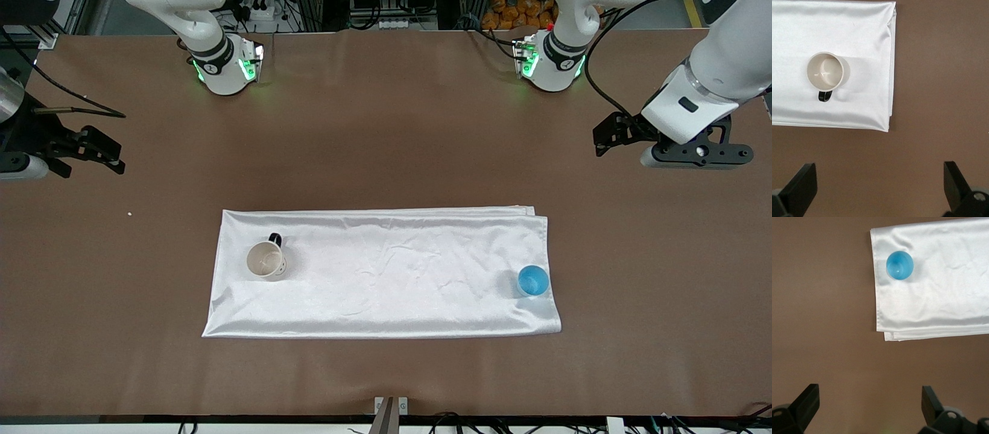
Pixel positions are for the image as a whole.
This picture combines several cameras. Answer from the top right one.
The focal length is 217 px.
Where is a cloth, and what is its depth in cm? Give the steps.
Location: (799, 63)
Endpoints: (802, 126), (805, 0)
Apparent size = √((805 − 802)² + (126 − 0)²) = 126 px
Physical size ≈ 34.9 cm
Distance from the camera = focal length × physical size ÷ apparent size = 217 × 34.9 ÷ 126 = 60.1 cm
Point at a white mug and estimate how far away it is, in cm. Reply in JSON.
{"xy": [825, 71], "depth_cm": 60.1}
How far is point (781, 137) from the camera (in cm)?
62.2
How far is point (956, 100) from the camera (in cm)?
60.0
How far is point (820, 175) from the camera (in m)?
0.63
